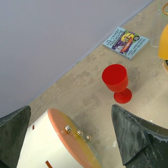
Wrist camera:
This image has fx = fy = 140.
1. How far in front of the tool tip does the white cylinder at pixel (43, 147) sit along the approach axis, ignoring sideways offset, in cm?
about 2.8 cm
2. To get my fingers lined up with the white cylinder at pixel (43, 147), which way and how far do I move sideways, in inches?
3.0 in left
